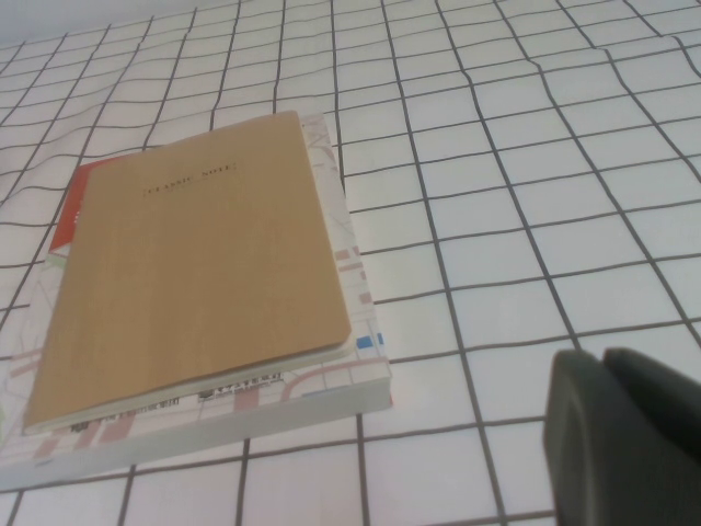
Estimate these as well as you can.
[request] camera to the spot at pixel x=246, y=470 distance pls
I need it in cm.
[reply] 26.4 centimeters or so.
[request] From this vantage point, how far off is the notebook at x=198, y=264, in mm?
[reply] Its depth is about 331 millimeters.
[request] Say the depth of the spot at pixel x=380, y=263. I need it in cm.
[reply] 34.0 centimeters, roughly.
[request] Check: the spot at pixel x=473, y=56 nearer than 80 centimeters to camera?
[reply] Yes.
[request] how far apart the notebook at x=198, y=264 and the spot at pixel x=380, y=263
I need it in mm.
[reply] Roughly 92 millimeters.
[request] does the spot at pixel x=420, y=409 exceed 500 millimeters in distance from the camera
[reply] No.
